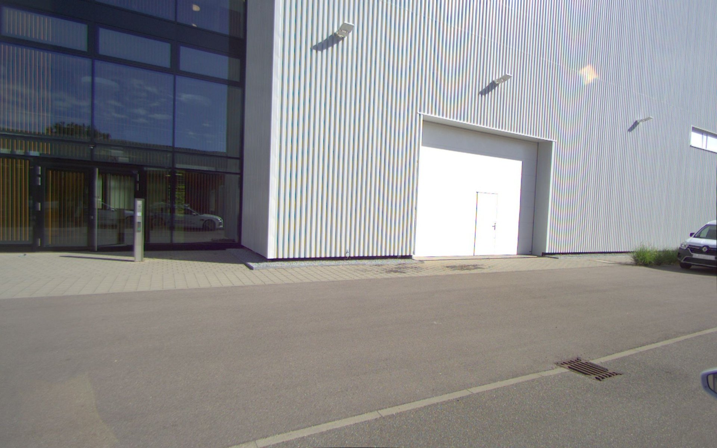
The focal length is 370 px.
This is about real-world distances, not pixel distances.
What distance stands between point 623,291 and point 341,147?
7.56 metres

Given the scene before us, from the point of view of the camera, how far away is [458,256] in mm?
12626

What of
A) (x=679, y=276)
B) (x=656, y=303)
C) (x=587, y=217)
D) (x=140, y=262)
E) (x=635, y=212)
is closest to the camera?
(x=656, y=303)

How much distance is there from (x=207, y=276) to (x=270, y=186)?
2.83 meters

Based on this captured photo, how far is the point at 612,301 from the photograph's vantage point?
23.8 feet

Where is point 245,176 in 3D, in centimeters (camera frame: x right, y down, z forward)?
(-378, -157, 1198)

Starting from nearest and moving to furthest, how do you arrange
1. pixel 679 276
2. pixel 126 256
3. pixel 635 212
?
1. pixel 126 256
2. pixel 679 276
3. pixel 635 212

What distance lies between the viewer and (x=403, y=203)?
11.3 m

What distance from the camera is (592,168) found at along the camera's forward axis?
15851 millimetres

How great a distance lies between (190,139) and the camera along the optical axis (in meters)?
11.8

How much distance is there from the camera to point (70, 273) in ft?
23.4

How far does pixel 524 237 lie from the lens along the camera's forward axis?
15.0 metres

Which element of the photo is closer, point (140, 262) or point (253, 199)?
point (140, 262)

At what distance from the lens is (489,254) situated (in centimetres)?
1332

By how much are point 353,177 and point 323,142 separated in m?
1.27

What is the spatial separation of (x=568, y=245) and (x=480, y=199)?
4827 mm

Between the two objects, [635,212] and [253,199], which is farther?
[635,212]

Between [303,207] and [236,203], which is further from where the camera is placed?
[236,203]

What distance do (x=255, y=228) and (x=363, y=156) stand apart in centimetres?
367

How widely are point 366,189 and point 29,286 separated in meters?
7.52

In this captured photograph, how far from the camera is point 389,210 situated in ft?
36.3

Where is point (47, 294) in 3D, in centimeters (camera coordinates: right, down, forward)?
(-476, 99, 558)

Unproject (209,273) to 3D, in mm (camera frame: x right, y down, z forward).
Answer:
(-3178, 932, 7713)
